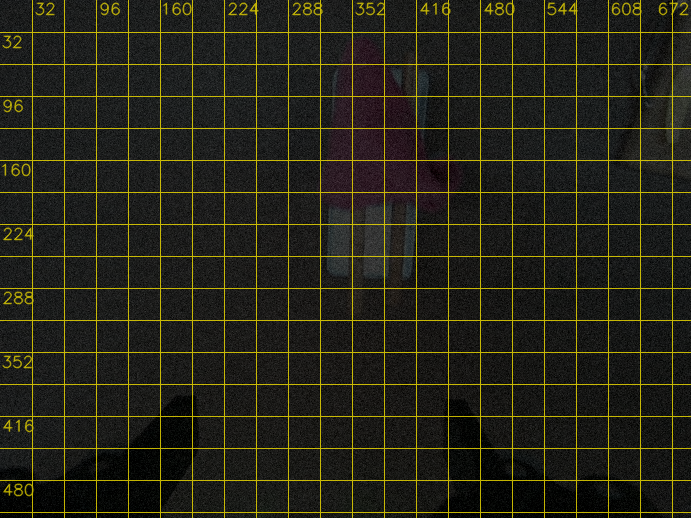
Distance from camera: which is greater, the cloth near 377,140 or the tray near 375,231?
The tray is the farther one.
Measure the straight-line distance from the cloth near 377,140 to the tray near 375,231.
Close to 17.6 centimetres.
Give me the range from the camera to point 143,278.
The camera is 55.3 centimetres from point 143,278.
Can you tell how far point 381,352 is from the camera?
It's about 56.5 centimetres away.
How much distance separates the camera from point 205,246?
It's about 53.5 centimetres away.
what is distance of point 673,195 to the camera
About 48.6 centimetres.
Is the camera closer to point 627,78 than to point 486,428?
Yep
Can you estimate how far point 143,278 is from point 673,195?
The distance is about 66.4 centimetres.
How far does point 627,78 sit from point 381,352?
Looks like 42.9 centimetres.
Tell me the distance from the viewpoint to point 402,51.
Approximately 45.8 centimetres.
